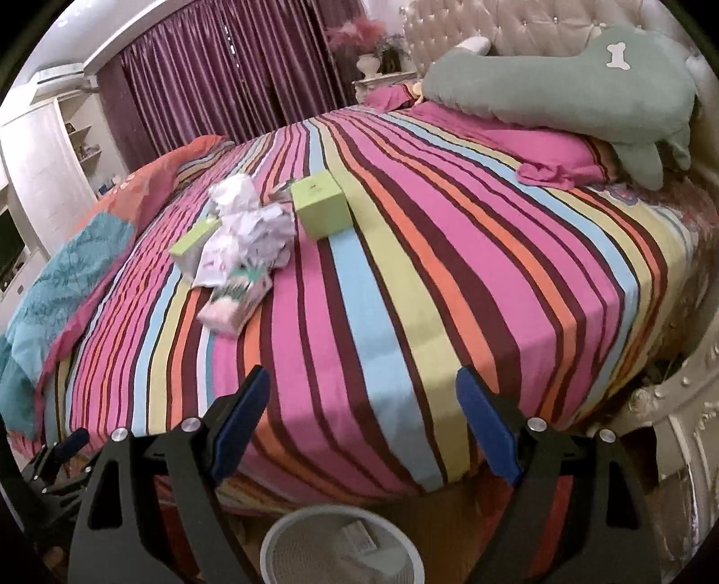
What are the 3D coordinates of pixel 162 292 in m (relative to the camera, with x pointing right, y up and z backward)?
(-0.309, 0.004, -0.341)

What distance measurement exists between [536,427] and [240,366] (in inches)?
8.70

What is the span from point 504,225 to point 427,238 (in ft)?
0.289

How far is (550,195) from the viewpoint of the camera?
28.5cm

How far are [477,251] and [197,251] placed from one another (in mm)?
344

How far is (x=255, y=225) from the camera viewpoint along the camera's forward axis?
0.259m

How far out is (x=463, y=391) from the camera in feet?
0.343

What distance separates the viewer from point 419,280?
236 millimetres

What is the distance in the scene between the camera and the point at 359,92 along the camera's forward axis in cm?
174.1

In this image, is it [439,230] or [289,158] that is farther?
[289,158]

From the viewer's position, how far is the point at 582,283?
189 millimetres

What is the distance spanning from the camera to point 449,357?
0.188 metres

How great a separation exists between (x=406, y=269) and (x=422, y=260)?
1.8 cm

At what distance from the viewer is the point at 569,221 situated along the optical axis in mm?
239

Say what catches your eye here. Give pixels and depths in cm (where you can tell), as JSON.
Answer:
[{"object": "long green pillow", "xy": [562, 86]}, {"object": "small white packet", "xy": [360, 537]}, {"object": "closed green box", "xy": [321, 209], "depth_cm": 29.4}]

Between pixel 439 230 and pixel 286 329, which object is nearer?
pixel 286 329

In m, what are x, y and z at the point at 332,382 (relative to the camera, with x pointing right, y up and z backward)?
(-0.023, -0.064, -0.196)

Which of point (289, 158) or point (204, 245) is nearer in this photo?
point (204, 245)
